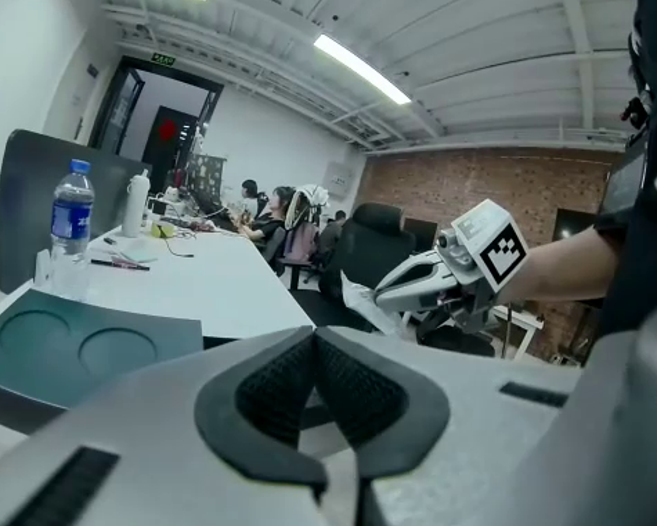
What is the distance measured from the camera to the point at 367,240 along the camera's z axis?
1304 millimetres

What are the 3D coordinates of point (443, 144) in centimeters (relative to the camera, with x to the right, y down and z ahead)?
(175.4, -169.7, 259.5)

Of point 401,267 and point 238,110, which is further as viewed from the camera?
point 238,110

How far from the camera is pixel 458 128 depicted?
2.464 meters

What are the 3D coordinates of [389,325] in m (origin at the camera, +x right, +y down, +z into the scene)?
(0.080, 0.084, 0.272)

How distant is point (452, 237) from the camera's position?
0.245 meters

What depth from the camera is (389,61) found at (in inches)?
65.70

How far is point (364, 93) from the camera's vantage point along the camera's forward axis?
94.85 inches

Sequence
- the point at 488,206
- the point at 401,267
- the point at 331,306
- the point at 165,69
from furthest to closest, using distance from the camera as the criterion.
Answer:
the point at 165,69
the point at 331,306
the point at 401,267
the point at 488,206

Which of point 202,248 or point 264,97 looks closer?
point 202,248

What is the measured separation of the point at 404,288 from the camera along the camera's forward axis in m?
0.253

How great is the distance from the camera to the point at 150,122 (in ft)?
7.489

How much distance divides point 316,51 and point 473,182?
8.662 feet

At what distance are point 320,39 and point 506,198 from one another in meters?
2.655

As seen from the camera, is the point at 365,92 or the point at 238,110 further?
the point at 238,110

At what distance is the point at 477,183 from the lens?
2.312 meters

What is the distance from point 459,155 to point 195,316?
11.331ft

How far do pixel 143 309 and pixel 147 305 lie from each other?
0.016 meters

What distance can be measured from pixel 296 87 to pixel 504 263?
3698 mm

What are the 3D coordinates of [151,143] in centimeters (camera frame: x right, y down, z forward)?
(-299.9, -191.2, 244.2)

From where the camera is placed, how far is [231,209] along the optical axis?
1211mm

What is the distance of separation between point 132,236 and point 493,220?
89.5 centimetres

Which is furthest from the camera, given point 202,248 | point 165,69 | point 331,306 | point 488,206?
point 165,69
